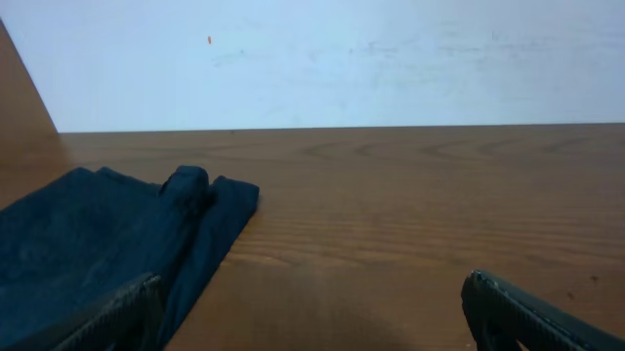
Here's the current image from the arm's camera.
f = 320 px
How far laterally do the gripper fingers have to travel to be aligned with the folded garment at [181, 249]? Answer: Left 12.1 cm
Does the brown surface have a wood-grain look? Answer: Yes, it has a visible wood grain.
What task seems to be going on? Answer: Folding or handling dark cloth
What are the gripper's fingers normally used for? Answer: Grasping and holding things
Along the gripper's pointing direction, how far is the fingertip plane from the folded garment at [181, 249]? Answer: 15.9 cm
